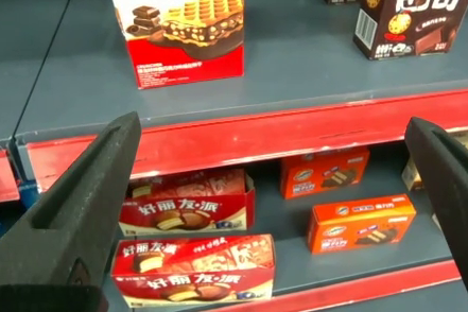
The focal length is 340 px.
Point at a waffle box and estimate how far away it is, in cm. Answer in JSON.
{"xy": [184, 9], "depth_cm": 28.4}
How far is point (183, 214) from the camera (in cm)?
60.5
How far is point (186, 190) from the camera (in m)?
0.58
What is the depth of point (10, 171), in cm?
26.4
